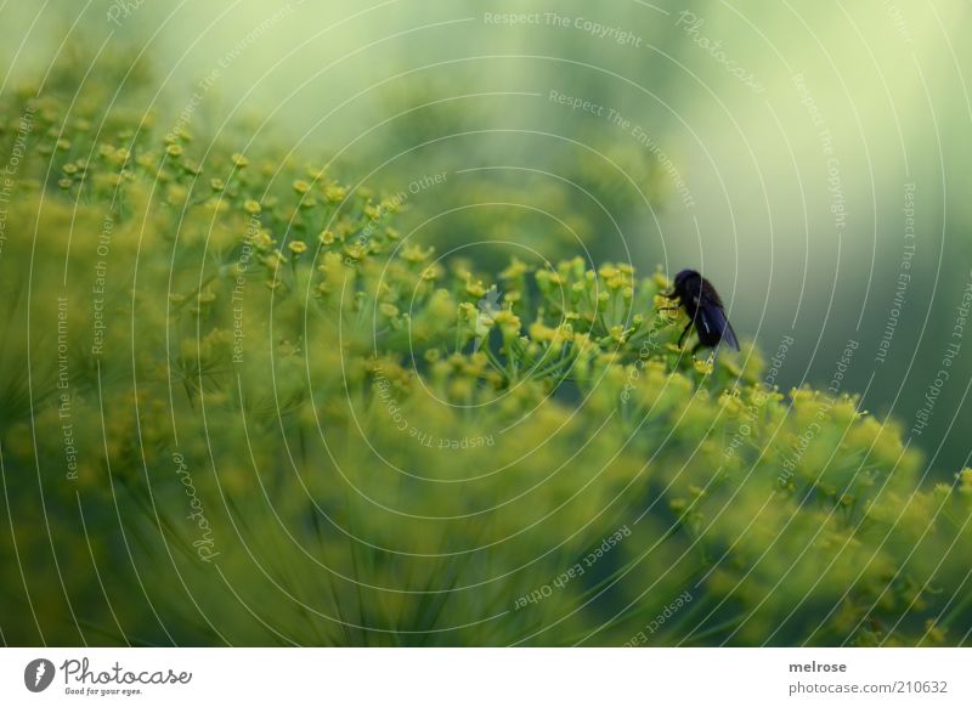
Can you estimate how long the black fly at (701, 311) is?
Best guess, 11 millimeters.

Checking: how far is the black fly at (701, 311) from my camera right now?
Looks like 188 millimeters.

